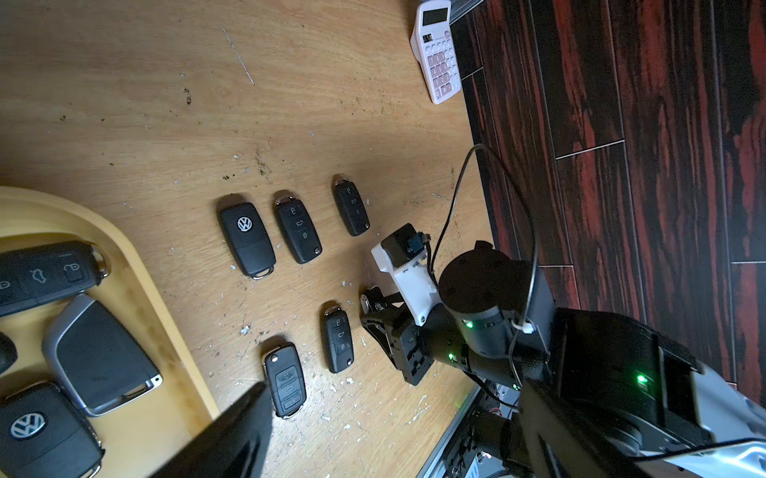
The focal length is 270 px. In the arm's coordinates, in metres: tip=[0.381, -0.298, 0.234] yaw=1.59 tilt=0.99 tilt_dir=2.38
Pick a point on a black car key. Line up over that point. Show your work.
Black car key: at (283, 369)
Going straight down, the gripper lands at: (216, 332)
Error right in the image ~ 0.058 m
Error up in the image ~ -0.038 m
Image right, in the arm's axes = (cos(yaw), sin(yaw)) = (cos(1.59), sin(1.59)) = (-0.019, 1.000)
Image up, in the arm's axes = (-sin(yaw), cos(yaw)) = (-1.000, -0.019)
Move = error right * image right + error up * image up = 0.058 * (-0.019, 1.000) + (-0.038) * (-1.000, -0.019) = (0.037, 0.059) m
Goal = tip + move = (0.381, -0.298) + (0.037, 0.059) = (0.418, -0.239) m
Distance to move = sqrt(0.037**2 + 0.059**2) = 0.070 m
Lined up already (within 0.02 m)? 0.070 >= 0.02, so no
